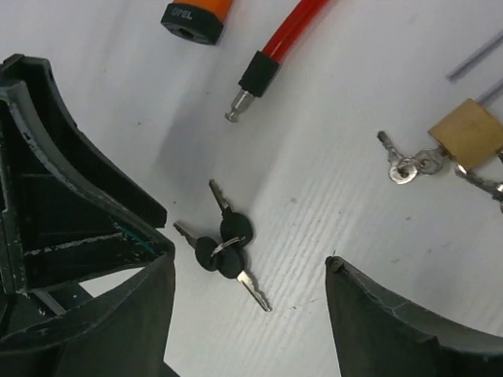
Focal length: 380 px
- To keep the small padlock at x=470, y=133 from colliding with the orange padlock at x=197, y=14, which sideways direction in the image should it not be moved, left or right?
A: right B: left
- B
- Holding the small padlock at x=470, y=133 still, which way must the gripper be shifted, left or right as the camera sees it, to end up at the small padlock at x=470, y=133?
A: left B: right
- B
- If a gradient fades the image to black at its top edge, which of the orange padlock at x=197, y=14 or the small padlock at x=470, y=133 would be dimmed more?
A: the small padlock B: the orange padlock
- B
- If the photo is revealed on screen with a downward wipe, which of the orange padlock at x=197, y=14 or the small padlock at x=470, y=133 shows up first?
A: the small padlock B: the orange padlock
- B
